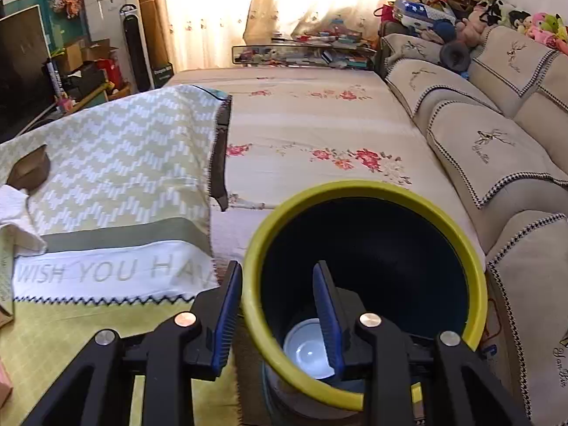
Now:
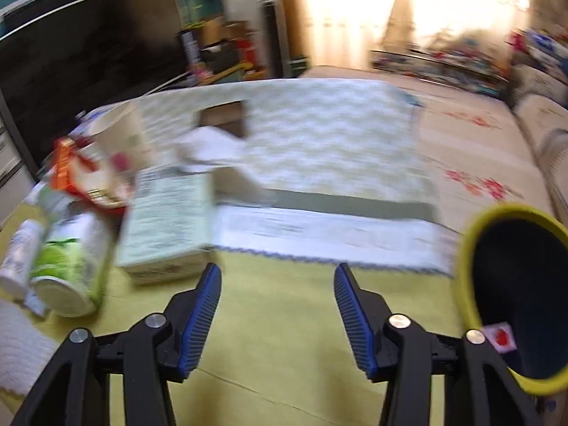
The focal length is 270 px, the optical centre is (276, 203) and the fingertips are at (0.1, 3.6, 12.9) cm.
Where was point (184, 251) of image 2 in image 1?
out of view
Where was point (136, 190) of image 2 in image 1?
out of view
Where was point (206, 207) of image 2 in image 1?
out of view
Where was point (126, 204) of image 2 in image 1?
out of view
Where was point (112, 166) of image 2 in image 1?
out of view
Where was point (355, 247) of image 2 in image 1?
[101, 283]
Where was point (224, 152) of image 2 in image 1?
[11, 209]
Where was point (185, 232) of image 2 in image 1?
out of view
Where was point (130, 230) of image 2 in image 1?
out of view
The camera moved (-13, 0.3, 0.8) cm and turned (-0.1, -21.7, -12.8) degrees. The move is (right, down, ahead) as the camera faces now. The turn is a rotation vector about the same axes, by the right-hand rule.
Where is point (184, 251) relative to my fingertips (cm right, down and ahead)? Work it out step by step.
Same point in image 1: out of view, so can't triangulate
Estimated depth ≈ 17.0 cm
Right of the camera ≈ -6.1 cm
Down from the camera ≈ 3.2 cm
From the fingertips = (right, down, depth) - fingertips = (-6.1, 3.2, 17.0) - (0.1, 3.6, 12.9) = (-6.2, -0.4, 4.1) cm
Between the fingers? no
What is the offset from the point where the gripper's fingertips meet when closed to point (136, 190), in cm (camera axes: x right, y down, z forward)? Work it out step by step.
Same point in image 1: out of view, so can't triangulate
Estimated depth ≈ 22.6 cm
Right of the camera ≈ -13.0 cm
Down from the camera ≈ -1.2 cm
From the fingertips = (right, down, depth) - fingertips = (-13.0, -1.2, 22.6) - (0.1, 3.6, 12.9) = (-13.1, -4.8, 9.7) cm
Between the fingers? no
